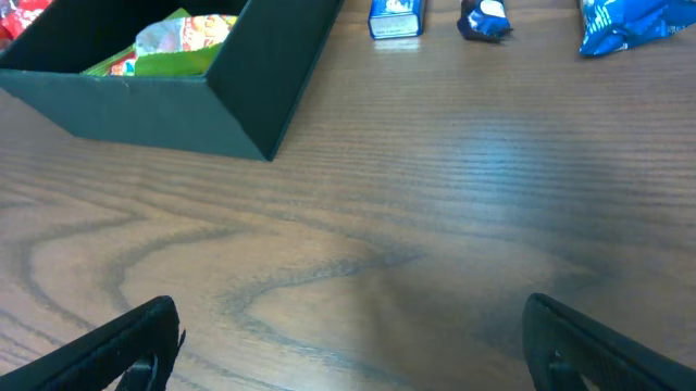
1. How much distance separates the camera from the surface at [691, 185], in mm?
approx. 173 mm
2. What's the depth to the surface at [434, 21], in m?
approx. 0.274 m
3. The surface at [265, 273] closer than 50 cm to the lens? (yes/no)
yes
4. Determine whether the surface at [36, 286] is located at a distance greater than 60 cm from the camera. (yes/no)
no
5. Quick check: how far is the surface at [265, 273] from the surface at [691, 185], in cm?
approx. 22.5 cm
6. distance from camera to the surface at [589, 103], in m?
approx. 0.208 m
